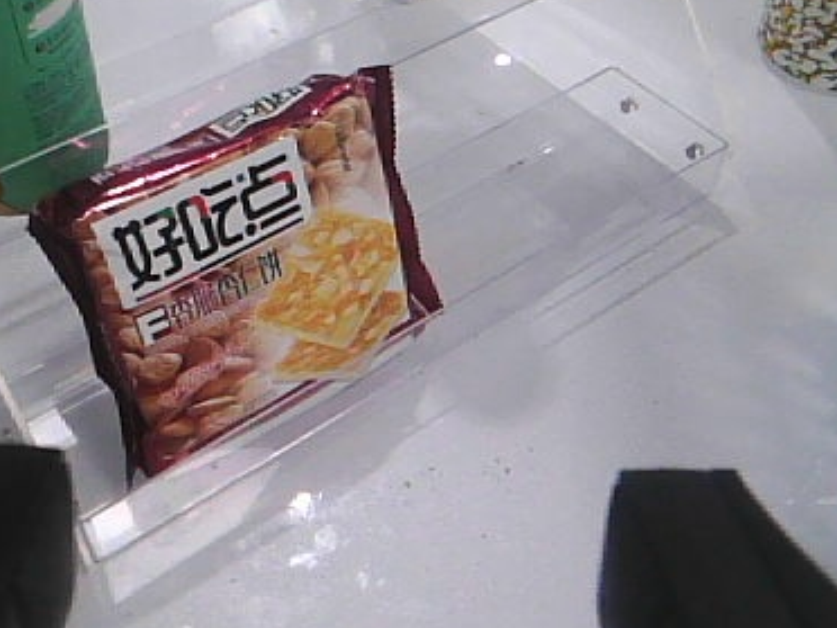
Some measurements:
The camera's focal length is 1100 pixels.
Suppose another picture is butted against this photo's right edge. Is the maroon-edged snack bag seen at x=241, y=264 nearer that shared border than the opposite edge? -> No
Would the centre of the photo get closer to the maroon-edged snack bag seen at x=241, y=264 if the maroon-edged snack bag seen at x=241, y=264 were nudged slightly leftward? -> No
